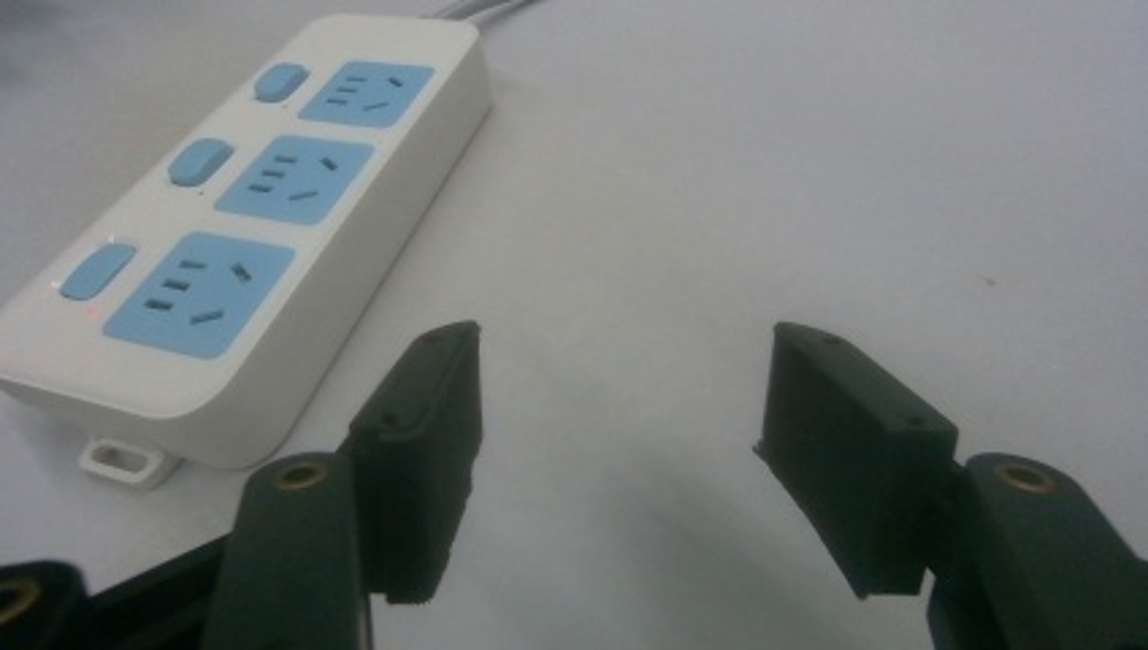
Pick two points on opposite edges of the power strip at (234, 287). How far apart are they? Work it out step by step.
Actual size: about 15.8 cm
Edges: (84, 430), (479, 55)
Size in the image = sqrt((479 - 84)^2 + (430 - 55)^2) = 545 px
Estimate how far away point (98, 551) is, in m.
0.13
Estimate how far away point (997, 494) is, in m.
0.06
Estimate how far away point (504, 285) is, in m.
0.17
